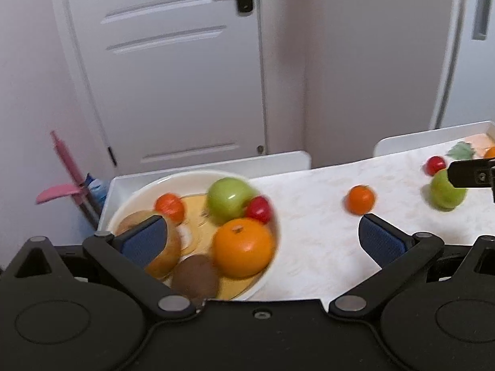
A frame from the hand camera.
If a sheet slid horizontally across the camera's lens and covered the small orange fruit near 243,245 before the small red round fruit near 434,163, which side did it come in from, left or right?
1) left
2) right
1
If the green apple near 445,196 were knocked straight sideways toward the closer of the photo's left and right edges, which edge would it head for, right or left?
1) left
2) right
2
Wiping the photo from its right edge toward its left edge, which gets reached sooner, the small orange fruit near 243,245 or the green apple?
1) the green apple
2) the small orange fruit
1
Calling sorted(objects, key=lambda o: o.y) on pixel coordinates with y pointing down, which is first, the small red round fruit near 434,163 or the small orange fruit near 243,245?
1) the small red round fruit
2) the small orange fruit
1
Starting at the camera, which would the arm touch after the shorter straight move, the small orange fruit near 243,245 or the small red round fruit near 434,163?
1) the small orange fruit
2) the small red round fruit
1
